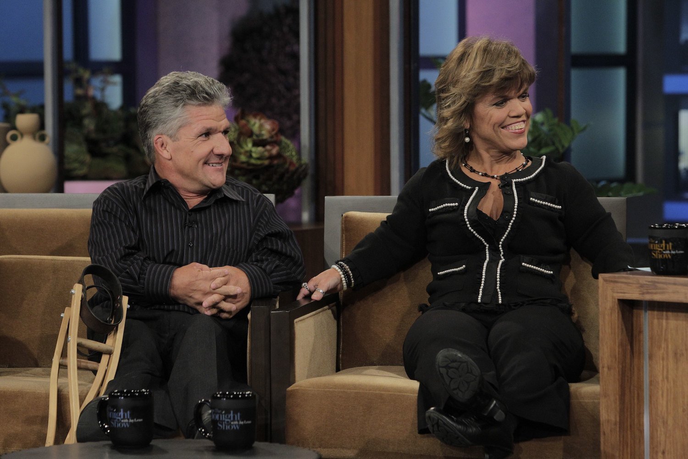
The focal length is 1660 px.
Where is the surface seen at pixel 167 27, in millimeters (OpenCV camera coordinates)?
(-1039, -1187, 9773)

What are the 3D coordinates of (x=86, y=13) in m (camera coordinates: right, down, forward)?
(-1.51, -1.26, 9.73)

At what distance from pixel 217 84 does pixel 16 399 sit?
1.26 meters

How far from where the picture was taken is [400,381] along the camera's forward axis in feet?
15.0

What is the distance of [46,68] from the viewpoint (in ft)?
29.1

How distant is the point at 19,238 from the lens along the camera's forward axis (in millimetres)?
6016

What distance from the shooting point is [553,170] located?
17.0ft

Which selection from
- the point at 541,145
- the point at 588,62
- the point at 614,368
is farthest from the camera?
the point at 588,62

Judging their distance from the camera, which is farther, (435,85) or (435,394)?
(435,85)

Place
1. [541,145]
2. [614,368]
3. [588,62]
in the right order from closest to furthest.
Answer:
1. [614,368]
2. [541,145]
3. [588,62]

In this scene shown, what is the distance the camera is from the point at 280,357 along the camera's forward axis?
4.61m

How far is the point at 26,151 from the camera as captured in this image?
7672 mm

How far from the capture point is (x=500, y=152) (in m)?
5.27

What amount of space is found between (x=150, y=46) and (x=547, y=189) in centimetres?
507

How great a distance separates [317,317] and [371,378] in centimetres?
51

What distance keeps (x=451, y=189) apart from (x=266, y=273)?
66 centimetres

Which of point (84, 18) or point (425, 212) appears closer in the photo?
point (425, 212)

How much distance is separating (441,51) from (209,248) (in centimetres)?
530

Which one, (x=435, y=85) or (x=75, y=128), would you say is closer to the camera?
(x=435, y=85)

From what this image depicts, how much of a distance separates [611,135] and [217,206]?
7792 millimetres

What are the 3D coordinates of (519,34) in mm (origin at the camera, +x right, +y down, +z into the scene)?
(1119, -1242, 10586)

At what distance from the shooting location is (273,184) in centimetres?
812

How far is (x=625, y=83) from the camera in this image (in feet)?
42.3
